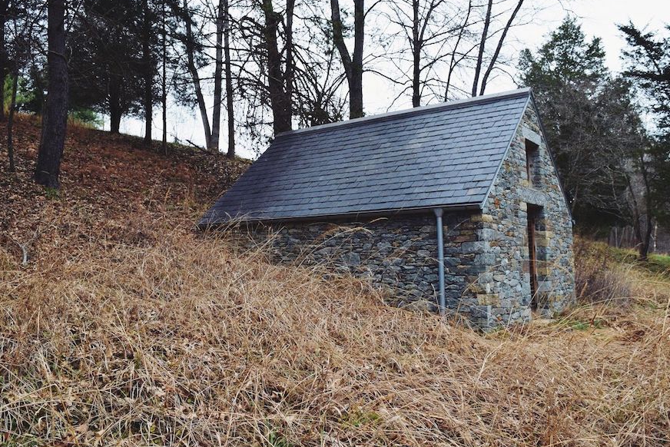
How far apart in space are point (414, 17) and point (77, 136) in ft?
37.1

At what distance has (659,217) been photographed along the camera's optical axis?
17.9 metres

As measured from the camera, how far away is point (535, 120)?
34.3 feet

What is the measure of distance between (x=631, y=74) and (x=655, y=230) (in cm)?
1717

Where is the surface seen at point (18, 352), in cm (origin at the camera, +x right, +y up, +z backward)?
(-260, -106, -430)

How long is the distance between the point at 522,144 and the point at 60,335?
8076 mm

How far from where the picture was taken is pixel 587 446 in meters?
3.89

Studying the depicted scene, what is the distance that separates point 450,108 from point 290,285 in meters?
5.55

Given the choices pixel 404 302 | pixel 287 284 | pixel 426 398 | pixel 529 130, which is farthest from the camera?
pixel 529 130

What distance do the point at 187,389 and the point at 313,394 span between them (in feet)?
3.35

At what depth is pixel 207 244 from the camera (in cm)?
797

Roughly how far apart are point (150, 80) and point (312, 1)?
534cm

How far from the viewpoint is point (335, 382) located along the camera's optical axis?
4443 millimetres

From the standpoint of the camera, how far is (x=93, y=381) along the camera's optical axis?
13.8 feet

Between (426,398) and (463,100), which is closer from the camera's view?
(426,398)

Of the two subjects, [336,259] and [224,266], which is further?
[336,259]

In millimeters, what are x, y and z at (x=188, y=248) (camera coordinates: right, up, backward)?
(-2056, -351, -7381)

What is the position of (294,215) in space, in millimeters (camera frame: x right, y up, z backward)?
(-723, 144, -9421)

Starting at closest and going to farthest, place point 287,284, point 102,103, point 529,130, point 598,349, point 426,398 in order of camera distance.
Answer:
point 426,398 < point 598,349 < point 287,284 < point 529,130 < point 102,103

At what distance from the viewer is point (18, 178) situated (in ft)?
34.9

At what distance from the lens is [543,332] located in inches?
268

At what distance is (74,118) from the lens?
18292 millimetres

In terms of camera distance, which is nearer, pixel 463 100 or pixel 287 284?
pixel 287 284
